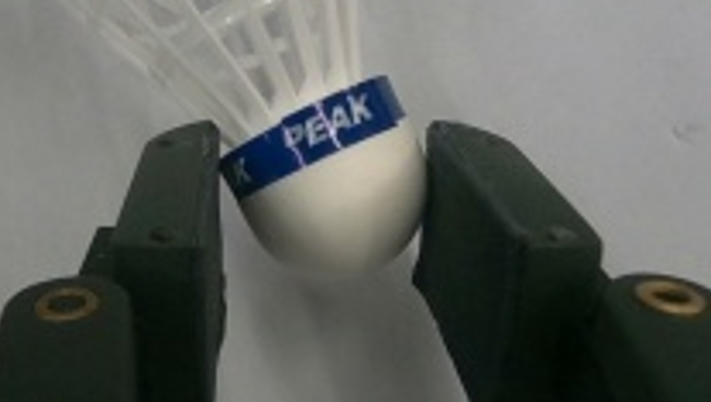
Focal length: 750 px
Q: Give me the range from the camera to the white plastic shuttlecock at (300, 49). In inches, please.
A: 3.8 inches.
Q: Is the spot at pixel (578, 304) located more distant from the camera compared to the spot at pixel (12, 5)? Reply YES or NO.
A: NO.
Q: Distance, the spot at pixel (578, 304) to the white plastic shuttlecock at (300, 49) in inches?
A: 1.8 inches.
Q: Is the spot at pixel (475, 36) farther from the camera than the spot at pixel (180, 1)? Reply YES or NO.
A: YES.
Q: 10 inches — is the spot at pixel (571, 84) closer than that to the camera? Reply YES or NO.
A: YES.
